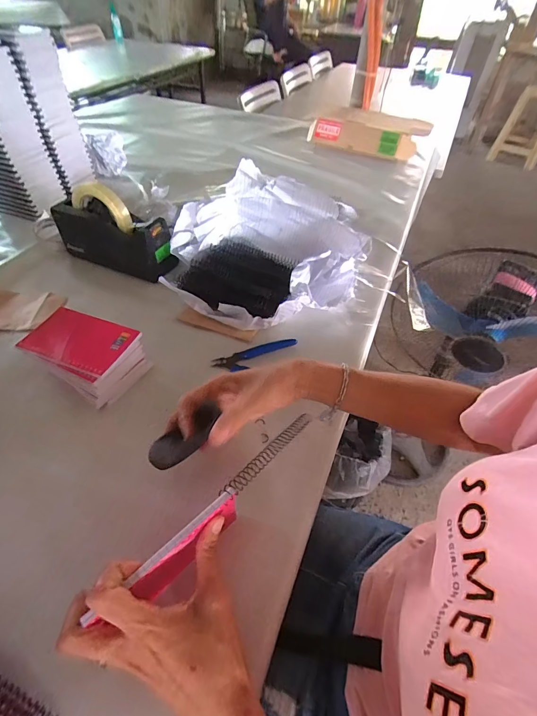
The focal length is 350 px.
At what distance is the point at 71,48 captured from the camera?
2019mm

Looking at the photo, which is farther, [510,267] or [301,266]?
[510,267]

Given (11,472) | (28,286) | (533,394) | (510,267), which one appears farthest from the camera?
(510,267)

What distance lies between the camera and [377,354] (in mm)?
1526

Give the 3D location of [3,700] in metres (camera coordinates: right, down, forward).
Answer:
(-0.186, 0.241, 0.245)

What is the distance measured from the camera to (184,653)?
0.24 meters

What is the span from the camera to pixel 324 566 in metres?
0.52

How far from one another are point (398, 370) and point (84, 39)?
258.8cm

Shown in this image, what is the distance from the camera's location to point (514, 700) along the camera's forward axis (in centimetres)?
16.8

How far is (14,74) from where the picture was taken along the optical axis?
1.893ft

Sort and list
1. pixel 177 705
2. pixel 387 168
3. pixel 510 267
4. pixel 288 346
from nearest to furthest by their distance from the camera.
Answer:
pixel 177 705 → pixel 288 346 → pixel 510 267 → pixel 387 168

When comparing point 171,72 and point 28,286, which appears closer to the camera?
point 28,286

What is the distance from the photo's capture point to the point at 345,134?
37.61 inches

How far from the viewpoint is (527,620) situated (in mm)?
183

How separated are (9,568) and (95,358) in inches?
8.68

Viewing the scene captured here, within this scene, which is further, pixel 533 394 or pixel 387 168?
pixel 387 168

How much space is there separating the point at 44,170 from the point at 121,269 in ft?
0.92

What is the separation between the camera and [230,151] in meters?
0.96

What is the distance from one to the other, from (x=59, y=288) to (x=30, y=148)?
0.29m

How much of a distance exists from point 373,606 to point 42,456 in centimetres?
38.9

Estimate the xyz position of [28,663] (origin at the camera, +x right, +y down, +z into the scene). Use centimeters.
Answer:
(-18.8, 24.0, 27.4)

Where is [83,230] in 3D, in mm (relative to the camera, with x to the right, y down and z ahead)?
(-308, -212, 582)

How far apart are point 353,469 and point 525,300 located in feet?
1.74
